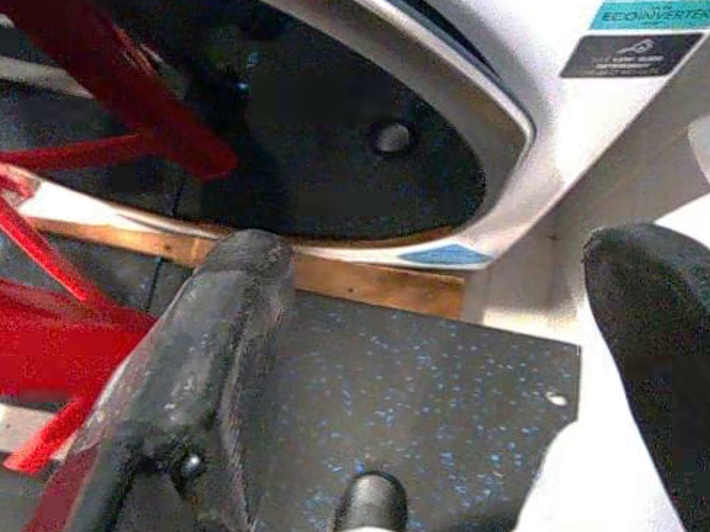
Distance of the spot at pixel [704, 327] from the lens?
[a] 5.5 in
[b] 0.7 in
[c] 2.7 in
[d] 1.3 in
c
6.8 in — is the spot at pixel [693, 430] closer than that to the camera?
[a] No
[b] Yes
b
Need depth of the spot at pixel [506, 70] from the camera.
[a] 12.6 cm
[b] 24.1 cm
b
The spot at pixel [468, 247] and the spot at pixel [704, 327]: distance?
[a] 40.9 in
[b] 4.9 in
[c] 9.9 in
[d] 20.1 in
d
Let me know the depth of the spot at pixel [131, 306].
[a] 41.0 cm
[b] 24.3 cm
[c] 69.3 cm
c
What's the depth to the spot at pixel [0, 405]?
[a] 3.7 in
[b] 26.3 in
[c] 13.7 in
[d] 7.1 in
b
